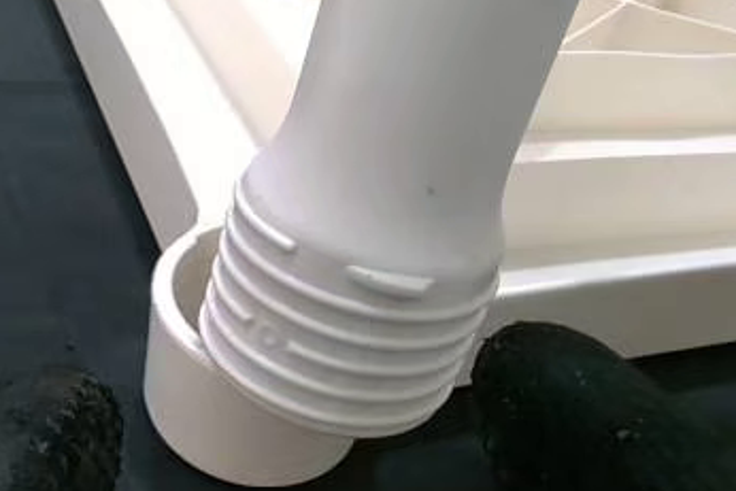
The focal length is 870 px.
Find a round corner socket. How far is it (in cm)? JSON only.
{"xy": [207, 421], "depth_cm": 16.7}
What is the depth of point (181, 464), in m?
0.179
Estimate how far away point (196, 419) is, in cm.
16.9
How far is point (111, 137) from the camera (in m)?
0.258
